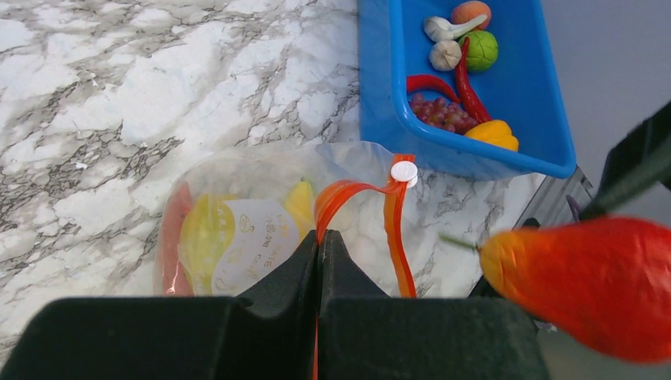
Q1. Now find how far the point at (611, 156) is from the point at (591, 254). (Unit: inches) Number only.
A1. 3.9

Q2. Quick one: depth of the point at (450, 55) in inches? Number only.
A2. 21.6

Q3. Distance of the point at (147, 150) from the lens in inches? Number only.
A3. 13.3

Q4. From the point at (147, 150), how far is the point at (96, 231) in inches? Number only.
A4. 3.5

Q5. What depth does the camera see the point at (611, 156) at in inches? Number only.
A5. 7.7

Q6. closer to camera: the point at (591, 254) or the point at (597, 162)?
A6. point at (591, 254)

